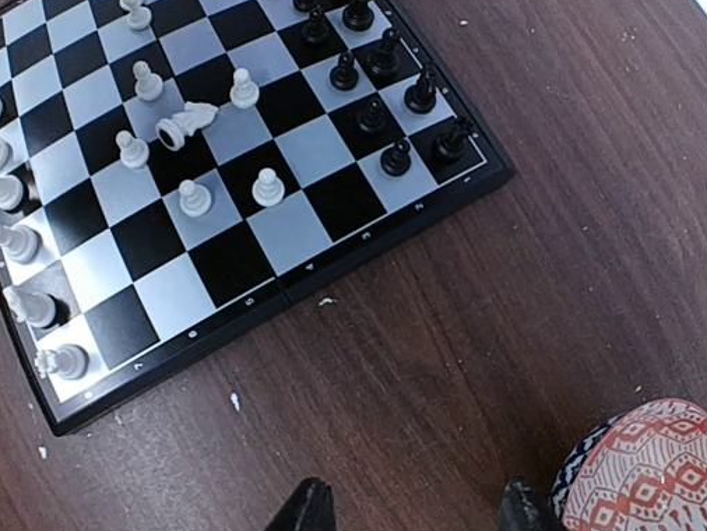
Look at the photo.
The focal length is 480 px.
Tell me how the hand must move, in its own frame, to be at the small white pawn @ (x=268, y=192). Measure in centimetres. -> It's 6.9cm left, 2.2cm up and 14.9cm forward in the gripper's frame.
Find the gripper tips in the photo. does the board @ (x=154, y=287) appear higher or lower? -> In the photo, the board @ (x=154, y=287) appears higher than the gripper tips.
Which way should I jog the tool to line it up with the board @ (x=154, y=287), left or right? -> Left, judging by the image.
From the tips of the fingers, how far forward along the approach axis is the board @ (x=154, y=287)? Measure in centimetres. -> 11.5cm or so.
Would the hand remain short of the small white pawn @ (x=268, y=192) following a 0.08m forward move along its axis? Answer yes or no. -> Yes
